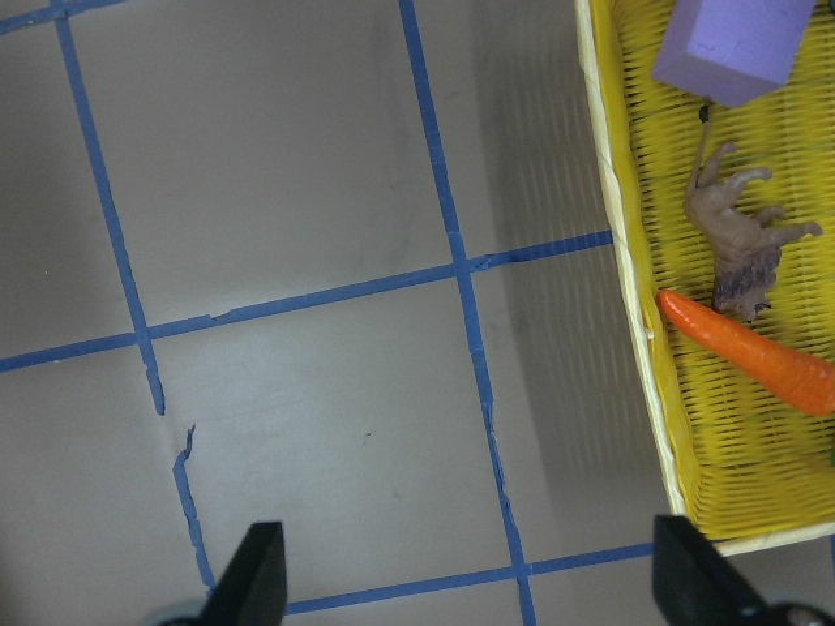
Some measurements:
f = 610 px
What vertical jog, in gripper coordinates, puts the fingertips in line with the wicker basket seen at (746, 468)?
3.0 inches down
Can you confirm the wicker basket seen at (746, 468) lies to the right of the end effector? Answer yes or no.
yes
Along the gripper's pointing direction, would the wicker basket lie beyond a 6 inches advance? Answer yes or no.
yes
